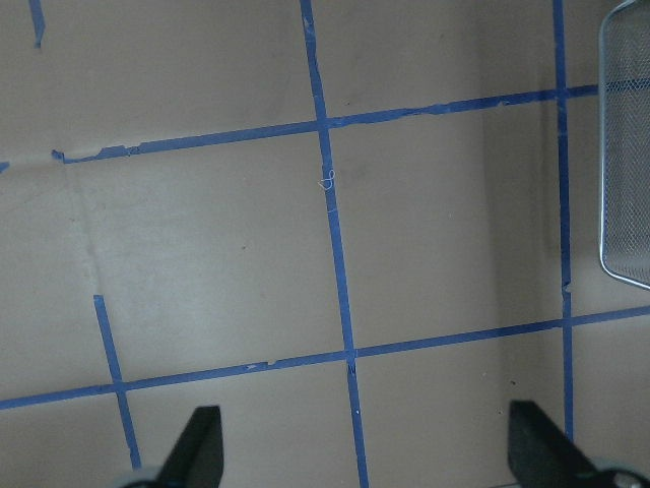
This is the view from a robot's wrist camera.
**Guess how far pixel [55, 181] is from the lens.**
447 mm

**Guess how far pixel [37, 400] is from the lens.**
488 mm

**Guess how far pixel [371, 232] is from the lens.**
474 mm

**Guess how far pixel [393, 71] is from the lens.**
445 mm

**Guess how far pixel [246, 424] is from the lens.**
507 mm

**Guess how far pixel [102, 27] is from the lens.**
423 mm

**How far away from the viewer does pixel [580, 202] sit?**
482 mm

**So how far is pixel [580, 202] from pixel [55, 181]?**
521 mm

